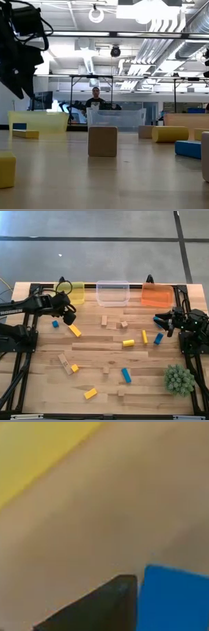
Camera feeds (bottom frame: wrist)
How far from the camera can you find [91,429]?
214mm

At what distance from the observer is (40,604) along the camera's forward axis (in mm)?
214

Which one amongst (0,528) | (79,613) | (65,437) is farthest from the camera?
(0,528)

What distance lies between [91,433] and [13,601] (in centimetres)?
8.6

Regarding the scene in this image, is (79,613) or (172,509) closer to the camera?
(79,613)

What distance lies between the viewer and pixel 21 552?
0.716 ft

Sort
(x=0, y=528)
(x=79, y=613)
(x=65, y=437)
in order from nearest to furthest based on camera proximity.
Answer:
(x=79, y=613) < (x=65, y=437) < (x=0, y=528)

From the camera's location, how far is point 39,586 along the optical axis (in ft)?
0.705

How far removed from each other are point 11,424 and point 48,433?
2.9cm

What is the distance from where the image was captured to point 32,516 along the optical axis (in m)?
0.219

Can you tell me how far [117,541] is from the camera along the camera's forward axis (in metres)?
0.210

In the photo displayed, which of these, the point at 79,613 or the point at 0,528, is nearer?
the point at 79,613

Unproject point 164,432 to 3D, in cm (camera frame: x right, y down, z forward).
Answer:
(2.9, -4.5, 21.1)

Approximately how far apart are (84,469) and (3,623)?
79 mm

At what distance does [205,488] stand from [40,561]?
0.273 feet

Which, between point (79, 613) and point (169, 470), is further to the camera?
point (169, 470)

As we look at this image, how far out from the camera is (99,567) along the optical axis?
21.0cm

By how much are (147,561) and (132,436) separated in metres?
0.060

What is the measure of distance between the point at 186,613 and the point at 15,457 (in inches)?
3.56

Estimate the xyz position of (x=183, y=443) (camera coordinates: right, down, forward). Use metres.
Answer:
(0.038, -0.040, 0.209)

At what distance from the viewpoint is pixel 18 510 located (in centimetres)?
22.2

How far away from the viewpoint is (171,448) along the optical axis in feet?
0.688

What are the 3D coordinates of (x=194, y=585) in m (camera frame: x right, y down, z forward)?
(0.037, 0.024, 0.181)
